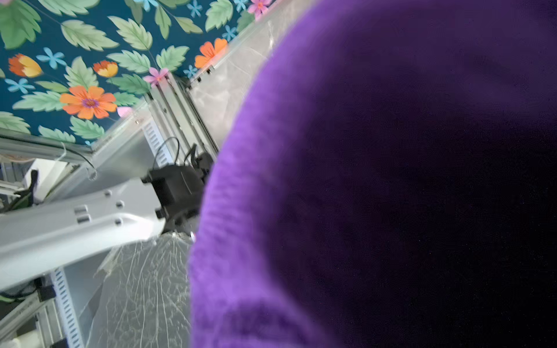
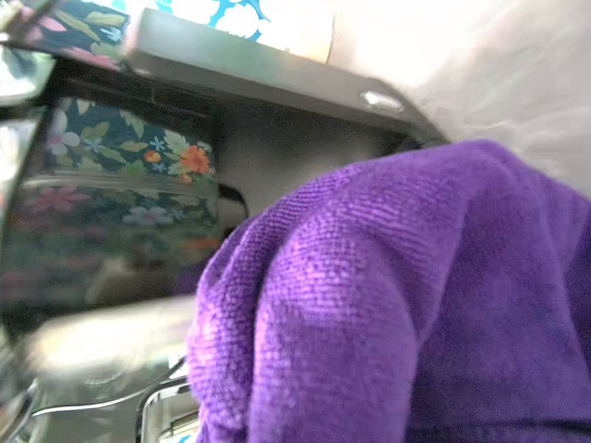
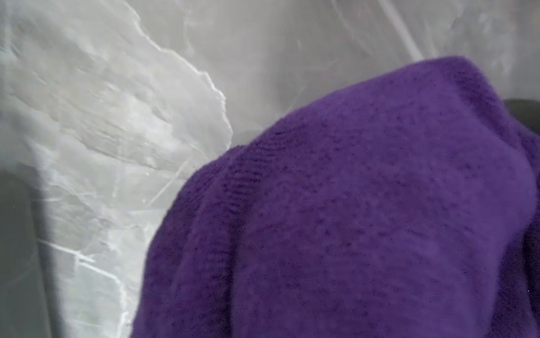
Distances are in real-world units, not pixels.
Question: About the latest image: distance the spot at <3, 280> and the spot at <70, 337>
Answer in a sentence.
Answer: The distance is about 0.06 m.

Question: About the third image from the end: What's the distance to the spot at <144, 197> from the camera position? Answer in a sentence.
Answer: Its depth is about 0.23 m.

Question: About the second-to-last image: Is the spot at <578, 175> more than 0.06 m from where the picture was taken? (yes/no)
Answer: yes

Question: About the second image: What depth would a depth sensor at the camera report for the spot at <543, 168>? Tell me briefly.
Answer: Maybe 0.13 m.

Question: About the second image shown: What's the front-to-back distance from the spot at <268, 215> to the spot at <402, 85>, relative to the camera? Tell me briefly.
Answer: 0.14 m behind.

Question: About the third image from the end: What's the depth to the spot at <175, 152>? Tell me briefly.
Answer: 0.44 m.

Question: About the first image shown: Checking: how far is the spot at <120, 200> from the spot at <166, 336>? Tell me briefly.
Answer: ~0.33 m

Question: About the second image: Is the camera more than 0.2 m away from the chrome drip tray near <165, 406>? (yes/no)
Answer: yes

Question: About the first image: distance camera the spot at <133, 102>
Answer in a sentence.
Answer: It's about 0.48 m away.

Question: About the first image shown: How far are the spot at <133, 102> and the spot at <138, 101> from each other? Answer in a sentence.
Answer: I get 0.01 m.

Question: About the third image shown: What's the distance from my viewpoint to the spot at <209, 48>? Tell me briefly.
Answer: 0.17 m or so.

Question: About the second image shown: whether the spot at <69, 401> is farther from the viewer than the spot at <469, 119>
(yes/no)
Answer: yes

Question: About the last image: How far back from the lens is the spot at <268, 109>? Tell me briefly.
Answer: Depth: 0.18 m.

